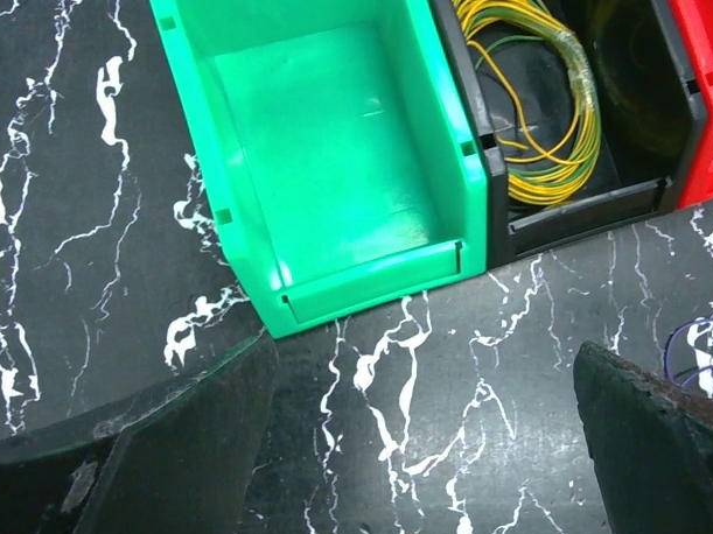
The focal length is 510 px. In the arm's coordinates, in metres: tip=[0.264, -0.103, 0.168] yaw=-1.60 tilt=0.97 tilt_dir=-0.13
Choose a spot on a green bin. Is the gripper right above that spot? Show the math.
Green bin: pixel (329, 153)
Where the gripper would land: (389, 336)
Gap right in the image ~ -0.037 m
Gap up in the image ~ 0.109 m
Image right, in the arm's axes = (cos(yaw), sin(yaw)) = (cos(-1.60), sin(-1.60)) = (-0.029, -1.000)
Image up, in the arm's axes = (-sin(yaw), cos(yaw)) = (1.000, -0.029)
Move = gap right * image right + gap up * image up = -0.037 * (-0.029, -1.000) + 0.109 * (1.000, -0.029) = (0.110, 0.034) m
Target = tip + move = (0.264, -0.103) + (0.110, 0.034) = (0.374, -0.069) m
Distance to move = sqrt(0.110**2 + 0.034**2) = 0.115 m
Lined up (within 0.02 m)? 0.115 >= 0.02, so no
